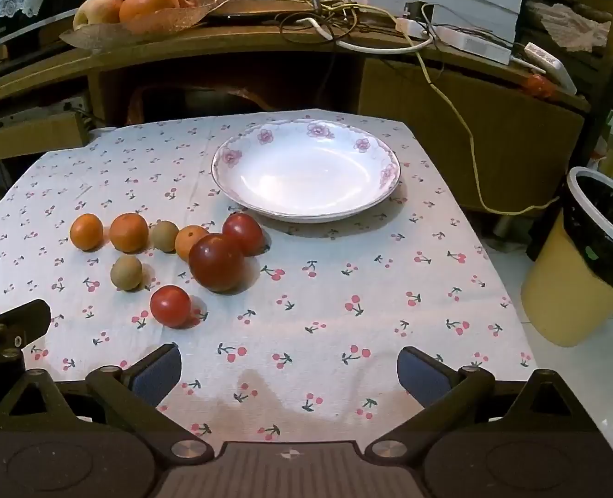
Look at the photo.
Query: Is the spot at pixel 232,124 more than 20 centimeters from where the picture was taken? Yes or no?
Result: yes
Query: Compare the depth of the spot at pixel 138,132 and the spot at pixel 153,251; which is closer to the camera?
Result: The spot at pixel 153,251 is nearer the lens.
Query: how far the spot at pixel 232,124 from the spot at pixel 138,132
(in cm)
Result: My estimate is 14.0 centimeters.
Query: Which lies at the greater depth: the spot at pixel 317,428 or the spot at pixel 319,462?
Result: The spot at pixel 317,428 is more distant.
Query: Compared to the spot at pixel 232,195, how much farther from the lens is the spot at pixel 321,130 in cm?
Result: The gap is 9.5 centimeters.
